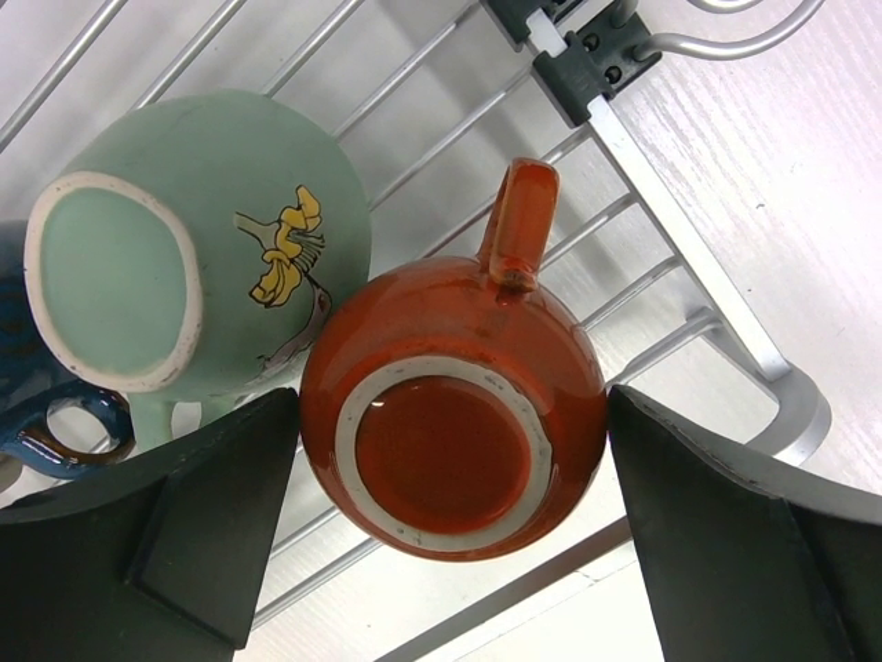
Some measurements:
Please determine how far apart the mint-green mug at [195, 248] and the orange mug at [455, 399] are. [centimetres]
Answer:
6.3
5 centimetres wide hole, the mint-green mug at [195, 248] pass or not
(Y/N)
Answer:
N.
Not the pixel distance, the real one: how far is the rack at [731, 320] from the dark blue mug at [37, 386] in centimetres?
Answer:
19.1
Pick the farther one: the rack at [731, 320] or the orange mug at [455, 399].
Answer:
rack
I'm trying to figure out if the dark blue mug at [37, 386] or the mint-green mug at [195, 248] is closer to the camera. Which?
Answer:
mint-green mug
